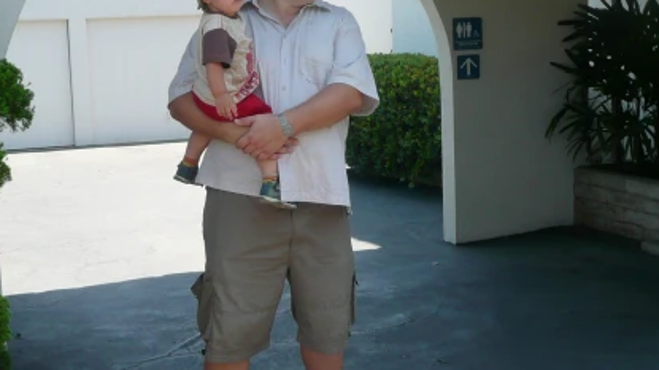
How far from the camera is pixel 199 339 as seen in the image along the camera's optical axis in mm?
5529

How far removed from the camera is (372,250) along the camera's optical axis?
7.83 metres

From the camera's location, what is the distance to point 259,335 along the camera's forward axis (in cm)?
363

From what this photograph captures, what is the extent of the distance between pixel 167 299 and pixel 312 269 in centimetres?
297

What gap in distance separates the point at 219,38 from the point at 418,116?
24.2 feet

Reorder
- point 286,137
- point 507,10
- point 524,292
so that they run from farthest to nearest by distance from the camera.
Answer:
point 507,10 > point 524,292 > point 286,137

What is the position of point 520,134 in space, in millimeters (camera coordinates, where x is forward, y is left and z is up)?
(7911, -1378, 369)

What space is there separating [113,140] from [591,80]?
10623mm

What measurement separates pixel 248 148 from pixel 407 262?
405 cm

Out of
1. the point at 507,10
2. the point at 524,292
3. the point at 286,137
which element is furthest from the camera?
the point at 507,10

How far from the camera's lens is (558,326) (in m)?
5.60

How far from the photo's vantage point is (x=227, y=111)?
337cm

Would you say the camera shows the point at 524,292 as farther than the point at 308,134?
Yes

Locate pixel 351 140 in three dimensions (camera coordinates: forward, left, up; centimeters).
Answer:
(1171, -24, 48)

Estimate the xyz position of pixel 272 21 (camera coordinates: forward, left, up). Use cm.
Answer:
(357, 19, 54)

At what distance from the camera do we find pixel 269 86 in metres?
3.51

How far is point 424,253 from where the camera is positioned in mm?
7615

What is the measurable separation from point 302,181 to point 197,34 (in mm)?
576

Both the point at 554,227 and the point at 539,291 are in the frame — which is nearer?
the point at 539,291

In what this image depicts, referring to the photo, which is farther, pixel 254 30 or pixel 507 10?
pixel 507 10

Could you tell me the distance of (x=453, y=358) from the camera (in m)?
5.14

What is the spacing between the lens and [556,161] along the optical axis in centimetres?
813

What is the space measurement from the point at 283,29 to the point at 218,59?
14.3 inches
